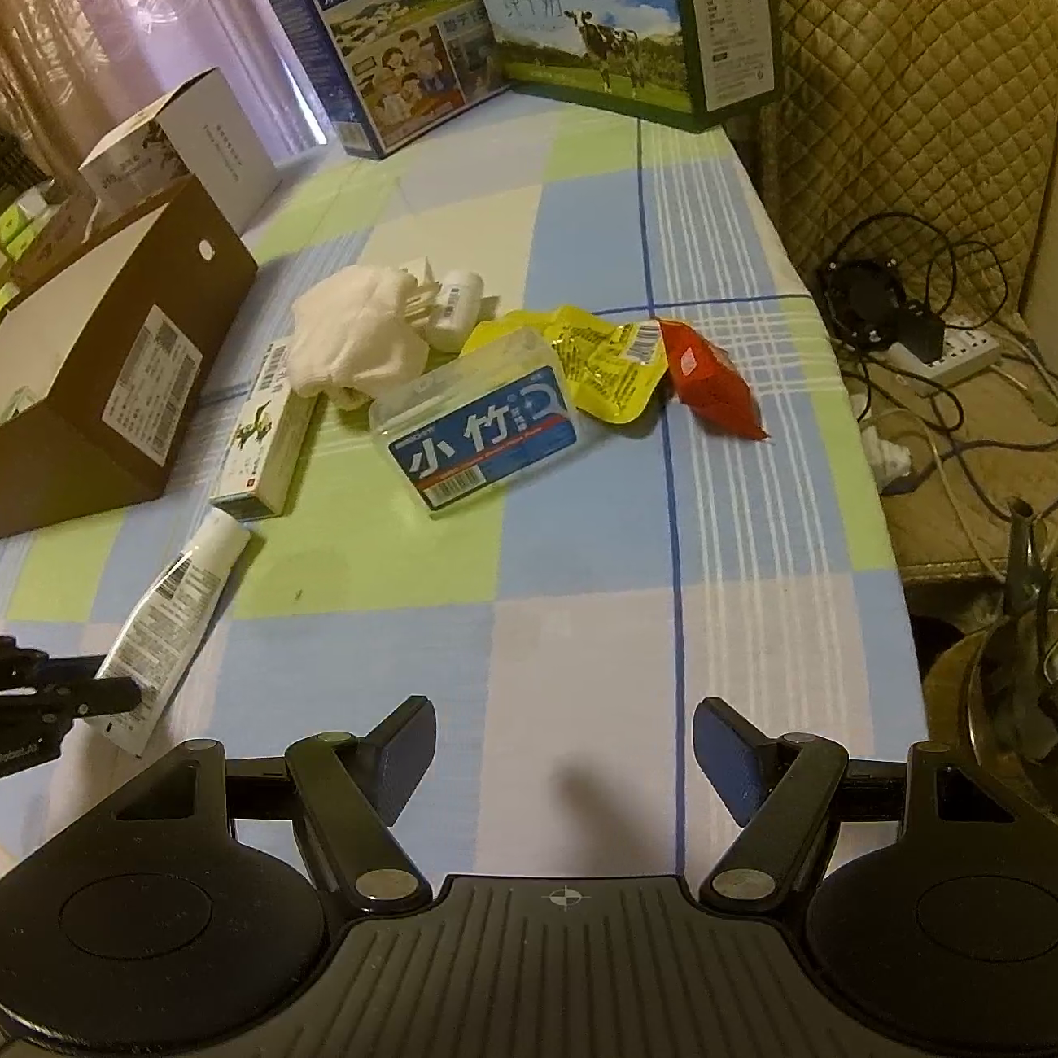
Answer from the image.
- Which way could the power strip slide in the image and risk hitting the tube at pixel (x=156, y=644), right or left?
= left
- If a robot correctly reported which side of the tube the power strip is on, what did it report, right or left?
= right
- If the power strip and the tube were slid sideways until both sat on one line of sight from the camera, which would block the view of the other, the tube or the power strip?
= the tube
- When handing tools across in bottom-to-top image order, which of the tube or the power strip passes over last?
= the power strip
